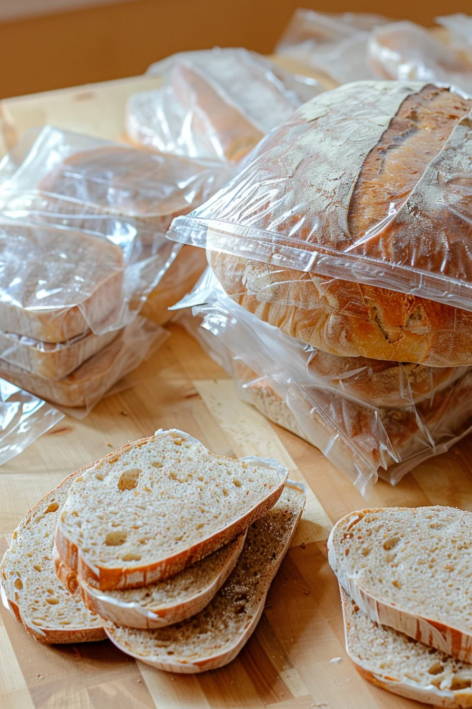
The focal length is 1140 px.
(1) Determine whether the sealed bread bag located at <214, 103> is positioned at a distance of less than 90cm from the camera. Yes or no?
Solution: no
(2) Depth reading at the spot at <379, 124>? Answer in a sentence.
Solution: The z-distance from the camera to the spot at <379, 124> is 95.3cm.
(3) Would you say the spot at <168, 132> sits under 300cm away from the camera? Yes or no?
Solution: yes
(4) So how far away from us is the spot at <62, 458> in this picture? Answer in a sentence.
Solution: Seen from the camera, the spot at <62, 458> lies at a depth of 95.5cm.
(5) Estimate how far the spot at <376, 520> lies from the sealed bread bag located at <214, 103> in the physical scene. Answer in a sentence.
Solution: The direct distance between the sealed bread bag located at <214, 103> and the spot at <376, 520> works out to 56.3cm.
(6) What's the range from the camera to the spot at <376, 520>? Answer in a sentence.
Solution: The depth of the spot at <376, 520> is 84.2cm.
